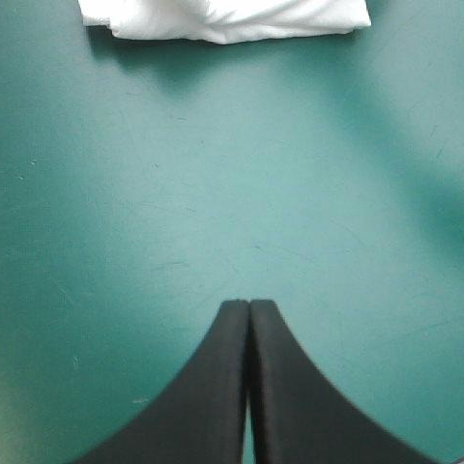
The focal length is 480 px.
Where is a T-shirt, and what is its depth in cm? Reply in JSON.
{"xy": [223, 20], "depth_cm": 38.5}
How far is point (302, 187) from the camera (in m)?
0.384
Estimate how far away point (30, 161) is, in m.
0.355
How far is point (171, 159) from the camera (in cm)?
37.3
